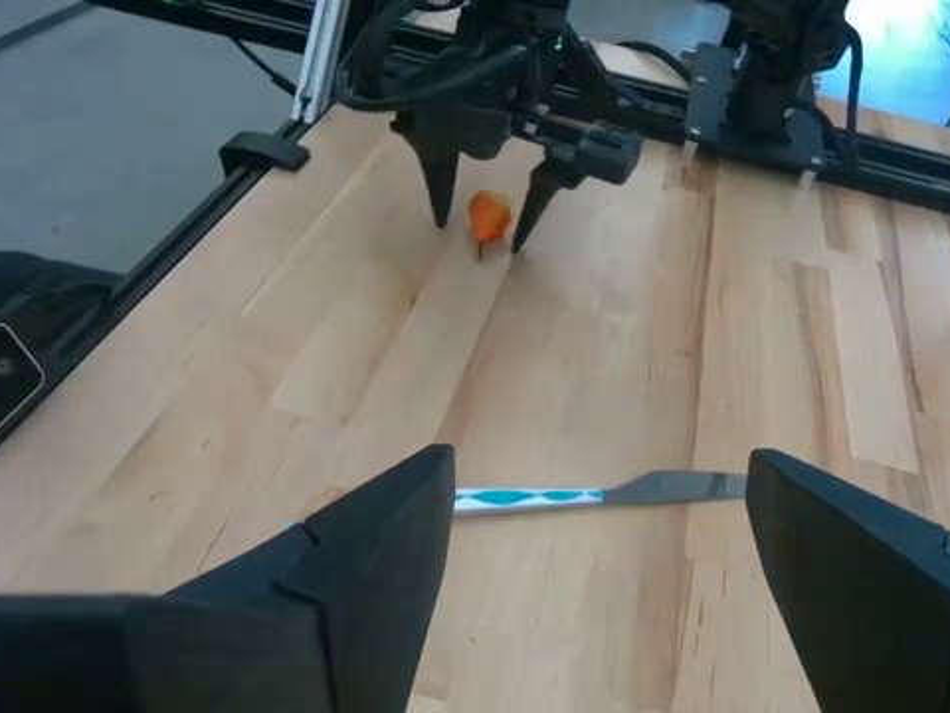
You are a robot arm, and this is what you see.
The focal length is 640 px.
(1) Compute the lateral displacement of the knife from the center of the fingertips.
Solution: 4.9cm right
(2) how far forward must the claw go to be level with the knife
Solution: 20.3cm
